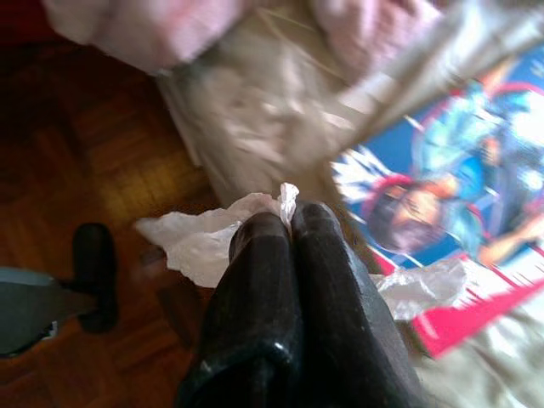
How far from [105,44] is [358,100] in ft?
0.62

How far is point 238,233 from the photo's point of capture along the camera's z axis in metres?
0.09

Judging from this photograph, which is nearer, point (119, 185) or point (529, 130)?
point (529, 130)

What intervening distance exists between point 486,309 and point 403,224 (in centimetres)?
8.2

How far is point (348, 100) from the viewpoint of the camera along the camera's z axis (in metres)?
0.23

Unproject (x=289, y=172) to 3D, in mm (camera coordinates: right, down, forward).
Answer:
(12, -19, 236)

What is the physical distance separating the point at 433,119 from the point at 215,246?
170 mm

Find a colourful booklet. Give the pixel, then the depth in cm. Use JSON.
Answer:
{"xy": [442, 195], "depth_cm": 22.0}

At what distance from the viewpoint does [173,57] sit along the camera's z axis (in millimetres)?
222

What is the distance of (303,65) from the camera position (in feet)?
0.74

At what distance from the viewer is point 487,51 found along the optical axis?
230 mm

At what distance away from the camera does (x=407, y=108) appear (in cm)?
22.7

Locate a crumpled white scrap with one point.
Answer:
(196, 246)

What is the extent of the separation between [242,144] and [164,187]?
43.6cm

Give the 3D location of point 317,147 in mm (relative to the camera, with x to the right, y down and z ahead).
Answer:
(31, -35, 230)

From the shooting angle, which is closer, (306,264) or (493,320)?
(306,264)

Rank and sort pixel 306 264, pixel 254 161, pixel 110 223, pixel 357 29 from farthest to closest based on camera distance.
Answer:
pixel 110 223 → pixel 254 161 → pixel 357 29 → pixel 306 264

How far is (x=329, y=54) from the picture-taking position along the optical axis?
223 millimetres

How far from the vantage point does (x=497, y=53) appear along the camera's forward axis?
0.753 feet
